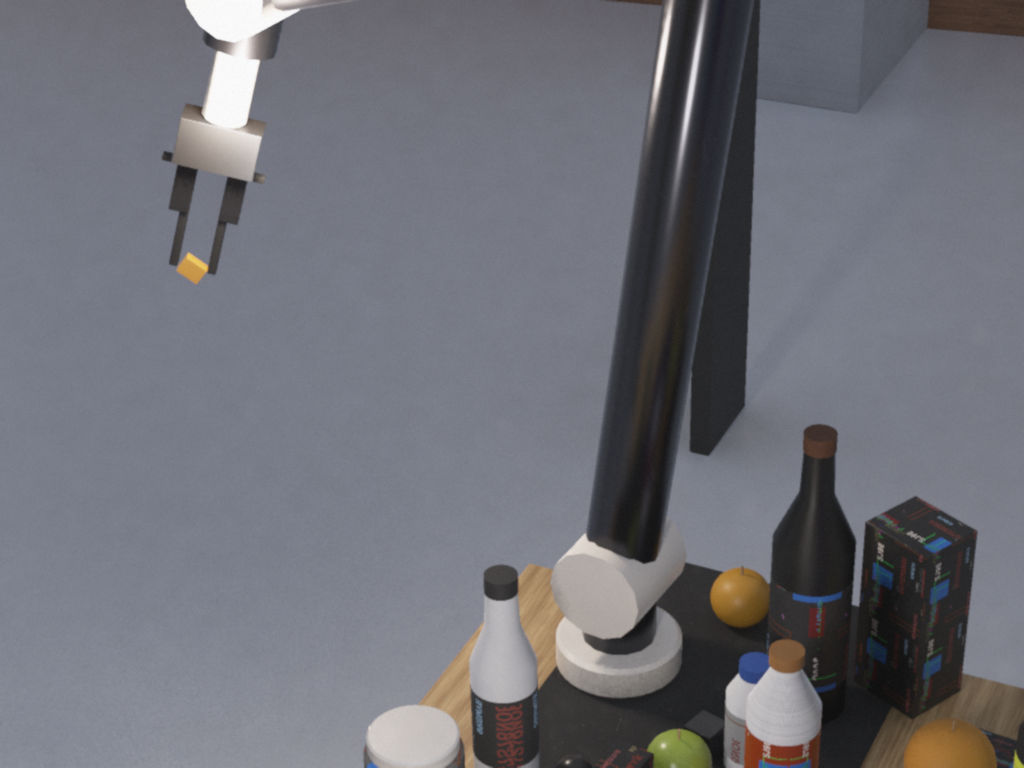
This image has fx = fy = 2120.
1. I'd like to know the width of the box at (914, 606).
Around 0.10 metres across.
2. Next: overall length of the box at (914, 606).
That's around 0.20 metres.
